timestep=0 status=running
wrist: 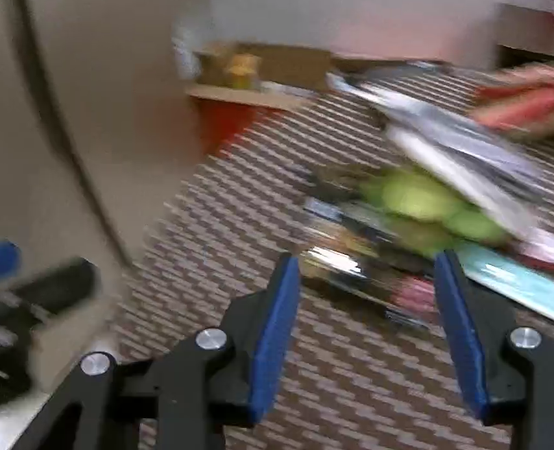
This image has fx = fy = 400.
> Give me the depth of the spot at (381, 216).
0.227 m
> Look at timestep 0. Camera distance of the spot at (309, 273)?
0.231 m
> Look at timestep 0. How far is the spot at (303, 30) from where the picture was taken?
1.239 m
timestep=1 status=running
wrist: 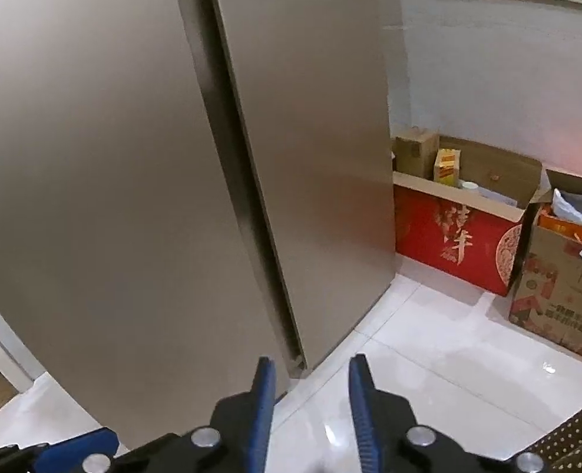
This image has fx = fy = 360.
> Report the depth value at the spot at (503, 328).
0.932 m
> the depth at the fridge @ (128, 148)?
0.447 m
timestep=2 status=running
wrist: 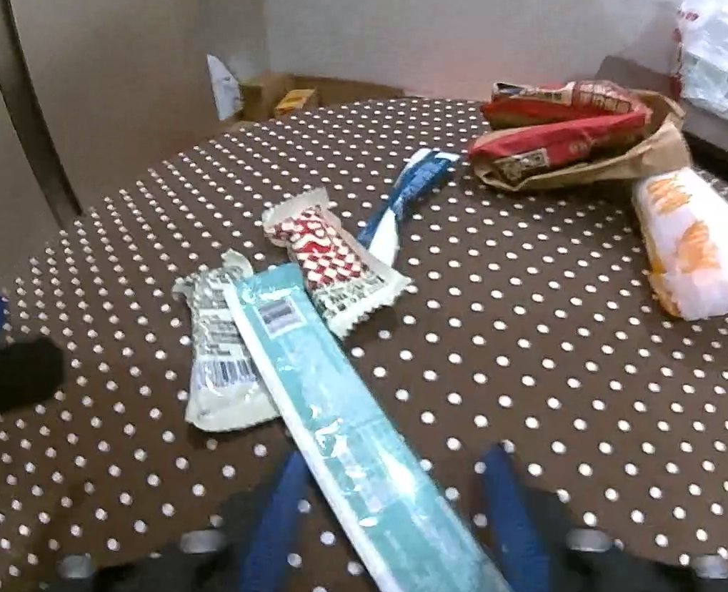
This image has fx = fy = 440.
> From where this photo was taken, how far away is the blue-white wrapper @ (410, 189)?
0.196 m
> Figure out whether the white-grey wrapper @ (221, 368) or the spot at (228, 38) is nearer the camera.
The white-grey wrapper @ (221, 368)
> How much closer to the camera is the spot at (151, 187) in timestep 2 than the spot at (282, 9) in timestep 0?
0.988 m
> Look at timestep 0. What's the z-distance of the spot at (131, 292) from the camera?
0.245 m
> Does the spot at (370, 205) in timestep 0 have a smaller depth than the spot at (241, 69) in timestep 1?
Yes
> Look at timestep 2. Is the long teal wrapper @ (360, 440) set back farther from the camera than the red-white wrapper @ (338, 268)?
No
